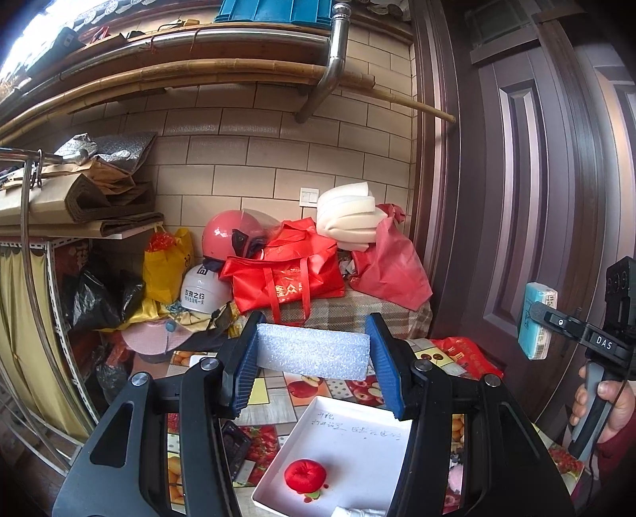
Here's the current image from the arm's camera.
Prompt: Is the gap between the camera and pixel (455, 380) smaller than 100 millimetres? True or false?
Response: true

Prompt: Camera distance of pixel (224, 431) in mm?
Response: 337 millimetres

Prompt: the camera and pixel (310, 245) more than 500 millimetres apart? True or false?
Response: true

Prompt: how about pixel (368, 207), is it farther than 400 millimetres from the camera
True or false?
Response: true

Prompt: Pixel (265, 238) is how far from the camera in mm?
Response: 891 millimetres

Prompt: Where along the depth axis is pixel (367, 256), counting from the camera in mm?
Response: 970 millimetres

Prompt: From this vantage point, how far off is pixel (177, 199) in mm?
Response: 909 millimetres

